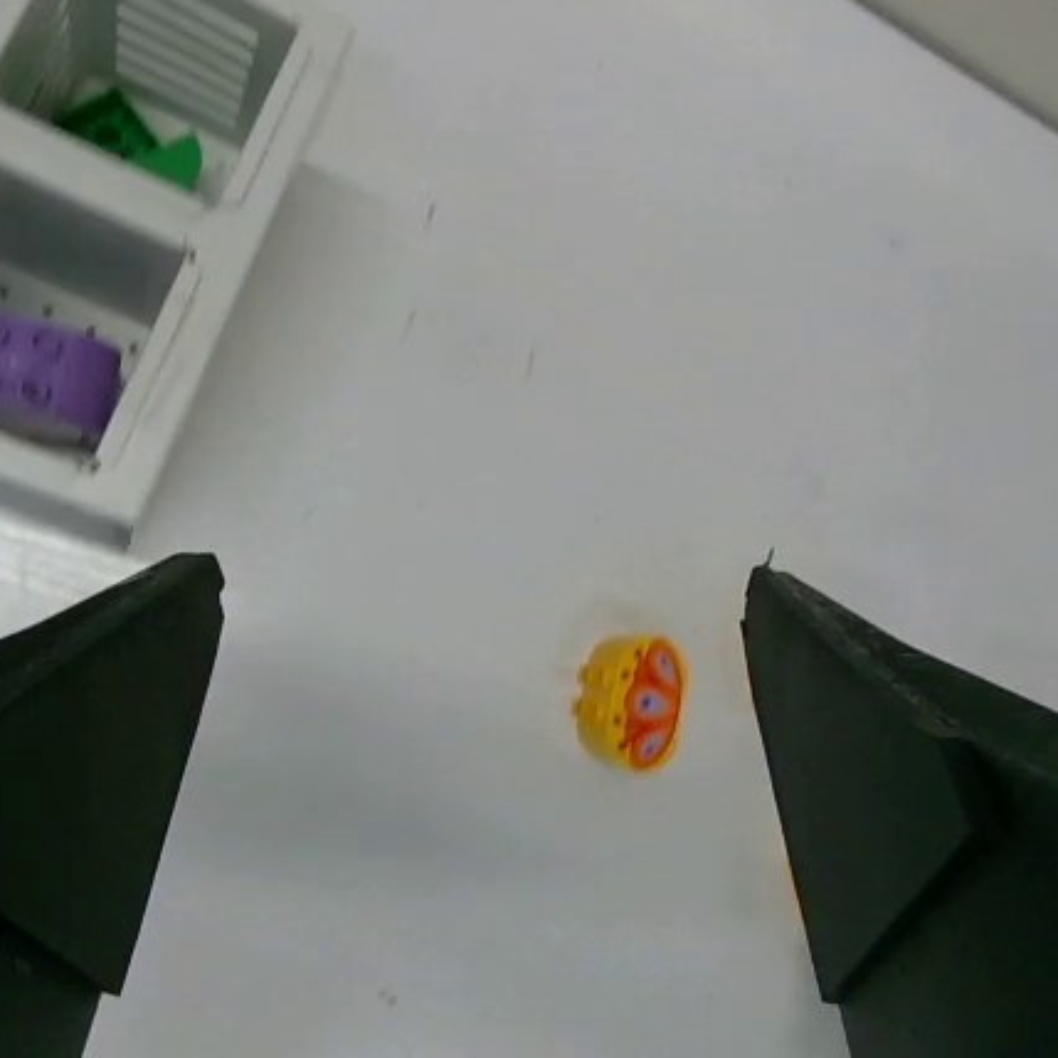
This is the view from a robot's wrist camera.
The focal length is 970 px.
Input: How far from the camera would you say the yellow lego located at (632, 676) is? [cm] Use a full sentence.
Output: Along the camera's viewing axis, the yellow lego located at (632, 676) is 44.8 cm out.
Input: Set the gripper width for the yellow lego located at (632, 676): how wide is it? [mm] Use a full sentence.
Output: The yellow lego located at (632, 676) measures 46 mm across.
